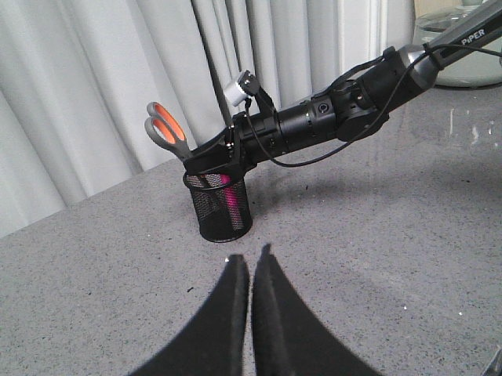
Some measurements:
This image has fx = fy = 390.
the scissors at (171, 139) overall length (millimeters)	79
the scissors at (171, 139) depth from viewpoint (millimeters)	496
